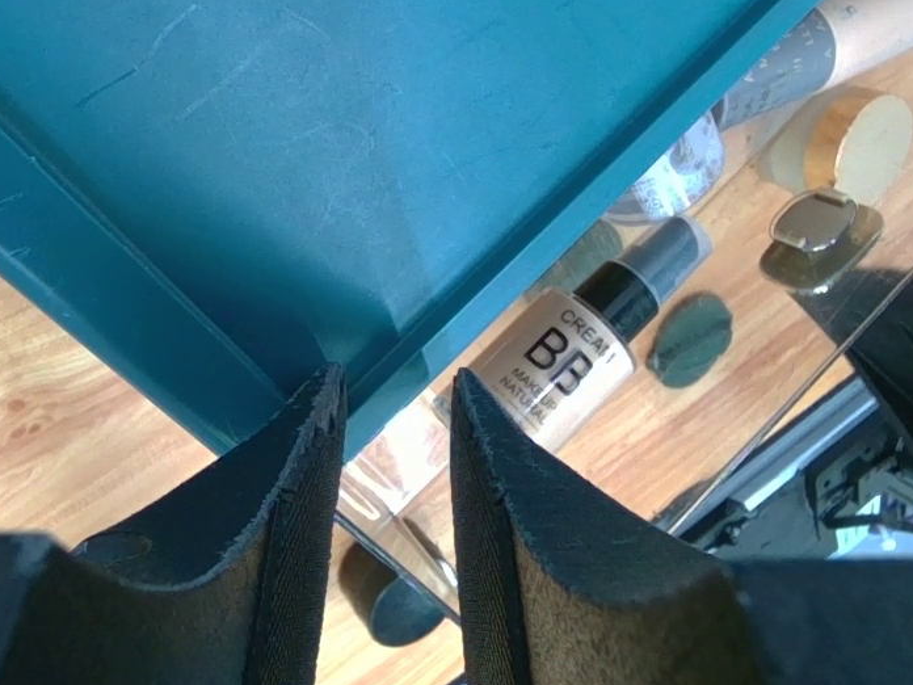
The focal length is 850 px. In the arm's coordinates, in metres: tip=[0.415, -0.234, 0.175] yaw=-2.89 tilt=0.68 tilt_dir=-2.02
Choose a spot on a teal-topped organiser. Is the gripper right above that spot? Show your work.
Teal-topped organiser: pixel (263, 54)
Spot straight below the gripper: (390, 385)
Error right in the image ≈ -0.020 m
Error up in the image ≈ 0.057 m
Image right, in the arm's axes = (cos(yaw), sin(yaw)) = (cos(-2.89), sin(-2.89)) = (-0.969, -0.249)
Image up, in the arm's axes = (-sin(yaw), cos(yaw)) = (0.249, -0.969)
Move = error right * image right + error up * image up = -0.020 * (-0.969, -0.249) + 0.057 * (0.249, -0.969) = (0.034, -0.050) m
Target = tip + move = (0.415, -0.234) + (0.034, -0.050) = (0.449, -0.284) m
Distance to move = sqrt(0.034^2 + (-0.050)^2) = 0.060 m
Lined up (within 0.02 m)? 0.060 >= 0.02, so no
